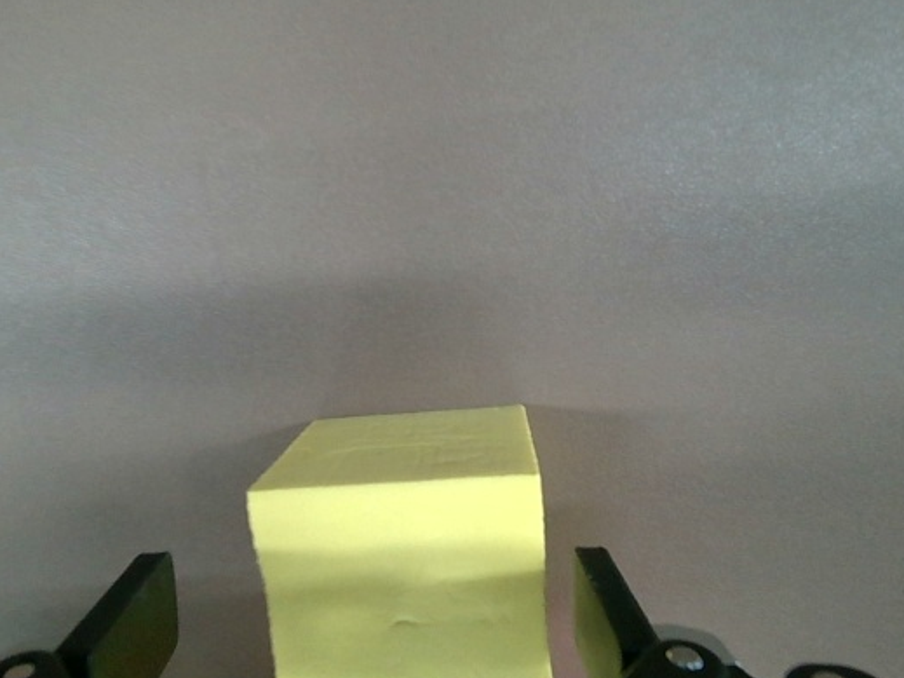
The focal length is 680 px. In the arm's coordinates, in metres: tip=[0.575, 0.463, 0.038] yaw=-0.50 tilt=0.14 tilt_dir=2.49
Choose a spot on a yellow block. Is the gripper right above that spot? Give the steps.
Yellow block: at (398, 523)
Going straight down, the gripper lands at: (374, 562)
Offset right in the image ≈ 0.010 m
Offset up in the image ≈ 0.021 m
Image right, in the arm's axes = (cos(yaw), sin(yaw)) = (cos(-0.50), sin(-0.50)) = (0.878, -0.479)
Image up, in the arm's axes = (-sin(yaw), cos(yaw)) = (0.479, 0.878)
Move = offset right · image right + offset up · image up = 0.010 · (0.878, -0.479) + 0.021 · (0.479, 0.878) = (0.019, 0.014) m
Goal = tip + move = (0.575, 0.463) + (0.019, 0.014) = (0.594, 0.477) m
Distance to move = √(0.019² + 0.014²) = 0.024 m
Lined up (within 0.02 m)? 0.024 ≥ 0.02, so no
